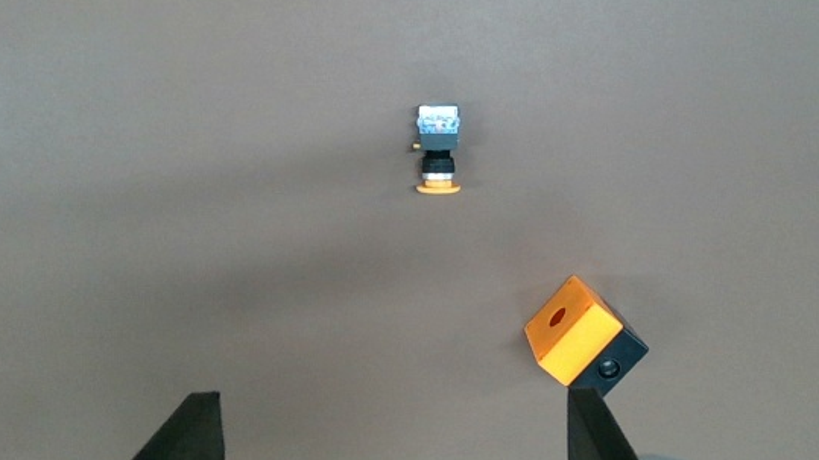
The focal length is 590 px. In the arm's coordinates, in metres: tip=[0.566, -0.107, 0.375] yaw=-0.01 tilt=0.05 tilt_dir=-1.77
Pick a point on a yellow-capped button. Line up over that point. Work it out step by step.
Yellow-capped button: pixel (439, 152)
Going straight down, the gripper lands at: (420, 187)
Gap right in the image ≈ 0.018 m
Gap up in the image ≈ 0.030 m
Image right, in the arm's axes = (cos(yaw), sin(yaw)) = (cos(-0.01), sin(-0.01)) = (1.000, -0.010)
Image up, in the arm's axes = (-sin(yaw), cos(yaw)) = (0.010, 1.000)
Move = gap right × image right + gap up × image up = 0.018 × (1.000, -0.010) + 0.030 × (0.010, 1.000) = (0.018, 0.030) m
Goal = tip + move = (0.566, -0.107) + (0.018, 0.030) = (0.584, -0.077) m
Length of the move = √(0.018² + 0.030²) = 0.035 m
Lined up before moving (within 0.02 m)? 0.035 ≥ 0.02, so no
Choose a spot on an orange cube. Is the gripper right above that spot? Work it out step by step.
Orange cube: pixel (584, 340)
Going straight down, the gripper lands at: (420, 187)
Gap right in the image ≈ 0.134 m
Gap up in the image ≈ -0.124 m
Image right, in the arm's axes = (cos(yaw), sin(yaw)) = (cos(-0.01), sin(-0.01)) = (1.000, -0.010)
Image up, in the arm's axes = (-sin(yaw), cos(yaw)) = (0.010, 1.000)
Move = gap right × image right + gap up × image up = 0.134 × (1.000, -0.010) + (-0.124) × (0.010, 1.000) = (0.133, -0.125) m
Goal = tip + move = (0.566, -0.107) + (0.133, -0.125) = (0.699, -0.232) m
Length of the move = √(0.133² + (-0.125)²) = 0.183 m
Lined up (within 0.02 m)? 0.183 ≥ 0.02, so no
